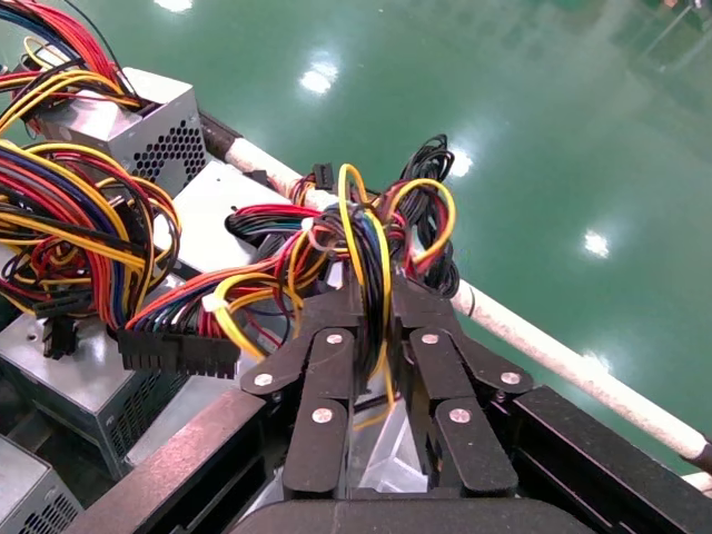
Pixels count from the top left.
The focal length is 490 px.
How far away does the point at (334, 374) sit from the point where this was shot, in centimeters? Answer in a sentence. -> The camera is separated from the point at (334, 374) by 10.0 centimeters.
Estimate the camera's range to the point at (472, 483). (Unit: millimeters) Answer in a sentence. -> From the viewpoint of this photo, the point at (472, 483) is 72 millimeters away.
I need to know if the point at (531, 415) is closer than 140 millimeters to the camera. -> yes
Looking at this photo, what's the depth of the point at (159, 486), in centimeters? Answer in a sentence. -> The z-distance from the camera to the point at (159, 486) is 7.3 centimeters.
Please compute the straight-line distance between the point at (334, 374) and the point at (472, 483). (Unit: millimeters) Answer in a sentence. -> The actual distance between the point at (334, 374) and the point at (472, 483) is close to 37 millimeters.
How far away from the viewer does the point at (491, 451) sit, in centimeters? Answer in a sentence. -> In this image, the depth of the point at (491, 451) is roughly 7.8 centimeters.
